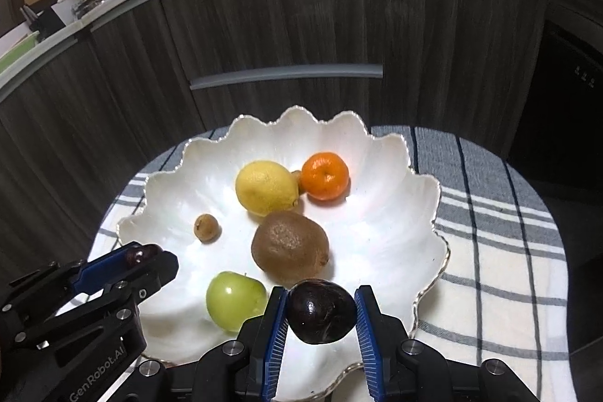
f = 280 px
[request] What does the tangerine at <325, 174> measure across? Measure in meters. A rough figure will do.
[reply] The tangerine at <325, 174>: about 0.05 meters.
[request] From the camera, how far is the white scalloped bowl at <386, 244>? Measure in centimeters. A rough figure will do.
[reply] Looks like 25 centimeters.
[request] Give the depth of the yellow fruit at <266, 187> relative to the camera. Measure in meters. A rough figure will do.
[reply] Around 0.25 meters.
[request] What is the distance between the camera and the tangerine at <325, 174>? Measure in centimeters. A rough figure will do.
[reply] Roughly 27 centimeters.
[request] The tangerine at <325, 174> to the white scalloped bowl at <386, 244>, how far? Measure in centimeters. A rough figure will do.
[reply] 9 centimeters
